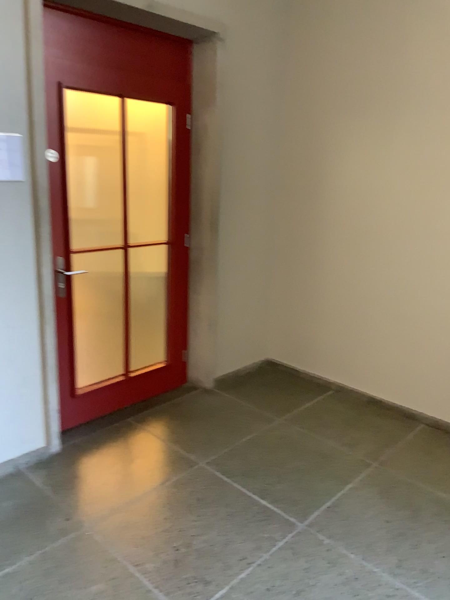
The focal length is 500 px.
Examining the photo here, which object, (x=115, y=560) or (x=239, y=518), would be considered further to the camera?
(x=239, y=518)

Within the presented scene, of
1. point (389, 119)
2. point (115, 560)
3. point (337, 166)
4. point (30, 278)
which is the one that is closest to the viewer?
point (115, 560)

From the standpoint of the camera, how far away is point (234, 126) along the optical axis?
3.42m

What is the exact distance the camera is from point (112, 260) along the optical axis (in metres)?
3.08

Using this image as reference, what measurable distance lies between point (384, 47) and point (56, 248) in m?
2.37

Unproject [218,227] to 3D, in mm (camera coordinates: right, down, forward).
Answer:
(-43, -464, 3498)

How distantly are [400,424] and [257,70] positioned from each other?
260 cm

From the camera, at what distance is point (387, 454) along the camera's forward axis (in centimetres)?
291

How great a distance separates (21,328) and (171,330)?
1.21 m

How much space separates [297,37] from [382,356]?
91.6 inches

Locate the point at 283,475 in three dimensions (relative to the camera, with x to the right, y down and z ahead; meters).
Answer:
(0.32, 0.98, 2.69)

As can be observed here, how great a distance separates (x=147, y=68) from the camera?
299cm

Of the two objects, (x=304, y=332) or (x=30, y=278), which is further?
(x=304, y=332)

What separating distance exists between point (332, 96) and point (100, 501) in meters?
2.91

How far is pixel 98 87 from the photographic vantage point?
2750mm

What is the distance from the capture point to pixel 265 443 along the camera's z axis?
2998mm

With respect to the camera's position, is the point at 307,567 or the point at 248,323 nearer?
the point at 307,567

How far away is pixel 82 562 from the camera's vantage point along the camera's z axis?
205cm

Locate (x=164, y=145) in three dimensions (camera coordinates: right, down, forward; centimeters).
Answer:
(-39, -96, 323)

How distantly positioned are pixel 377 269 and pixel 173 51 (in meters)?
1.94

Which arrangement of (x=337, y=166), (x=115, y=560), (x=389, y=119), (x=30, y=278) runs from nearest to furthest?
(x=115, y=560) < (x=30, y=278) < (x=389, y=119) < (x=337, y=166)

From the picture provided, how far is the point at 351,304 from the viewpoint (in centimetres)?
358

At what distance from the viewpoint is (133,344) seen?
11.0 ft
